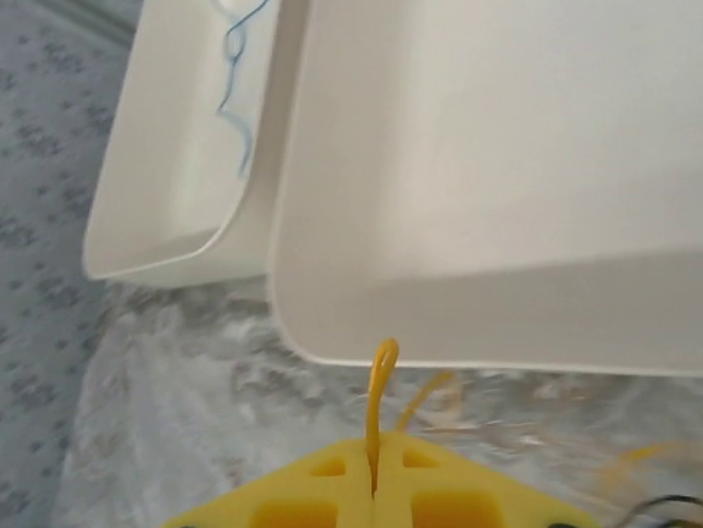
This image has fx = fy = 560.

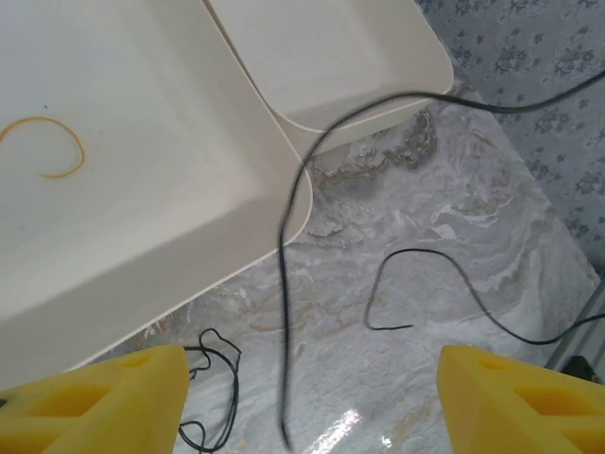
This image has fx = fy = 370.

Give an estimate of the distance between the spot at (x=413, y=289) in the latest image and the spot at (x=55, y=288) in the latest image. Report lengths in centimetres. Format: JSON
{"value_cm": 32.2}
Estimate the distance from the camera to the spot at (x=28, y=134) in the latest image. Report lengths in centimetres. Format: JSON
{"value_cm": 28.0}
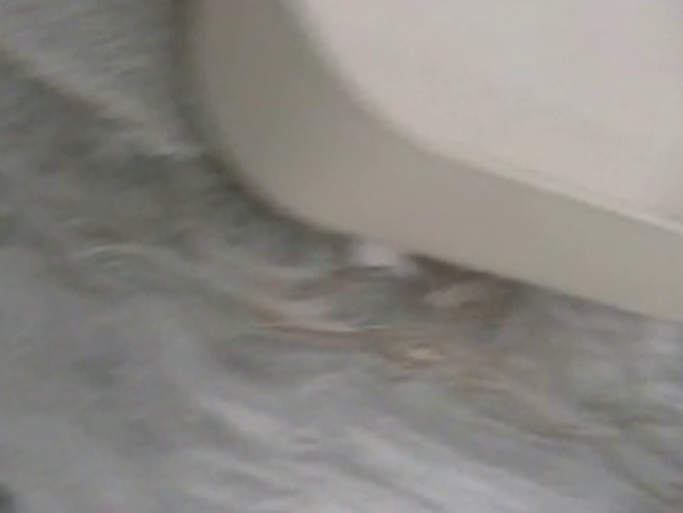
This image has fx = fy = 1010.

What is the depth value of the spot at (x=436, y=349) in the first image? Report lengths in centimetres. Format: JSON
{"value_cm": 21.1}
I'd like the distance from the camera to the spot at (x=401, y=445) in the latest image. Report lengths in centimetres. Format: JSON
{"value_cm": 31.0}
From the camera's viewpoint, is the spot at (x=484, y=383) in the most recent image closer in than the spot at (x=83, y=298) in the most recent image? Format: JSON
{"value": false}
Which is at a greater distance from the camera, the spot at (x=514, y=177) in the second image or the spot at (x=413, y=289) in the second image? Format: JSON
{"value": "spot at (x=514, y=177) in the second image"}
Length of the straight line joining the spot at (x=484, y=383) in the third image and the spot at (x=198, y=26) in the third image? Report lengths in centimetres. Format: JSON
{"value_cm": 14.4}
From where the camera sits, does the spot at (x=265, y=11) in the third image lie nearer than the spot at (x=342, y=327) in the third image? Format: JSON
{"value": true}
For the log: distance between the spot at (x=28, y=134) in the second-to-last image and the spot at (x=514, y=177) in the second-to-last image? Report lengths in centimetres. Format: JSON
{"value_cm": 57.5}
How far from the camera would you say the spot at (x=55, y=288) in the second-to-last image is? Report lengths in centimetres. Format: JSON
{"value_cm": 25.8}
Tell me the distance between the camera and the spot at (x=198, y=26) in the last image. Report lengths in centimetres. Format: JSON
{"value_cm": 30.2}
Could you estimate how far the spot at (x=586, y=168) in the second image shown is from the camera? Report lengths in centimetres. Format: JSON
{"value_cm": 56.3}
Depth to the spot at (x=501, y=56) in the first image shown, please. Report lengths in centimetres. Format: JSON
{"value_cm": 29.8}
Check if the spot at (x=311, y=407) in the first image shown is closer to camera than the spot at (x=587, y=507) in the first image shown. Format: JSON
{"value": false}
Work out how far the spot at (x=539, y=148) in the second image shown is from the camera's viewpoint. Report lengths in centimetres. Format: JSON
{"value_cm": 60.1}
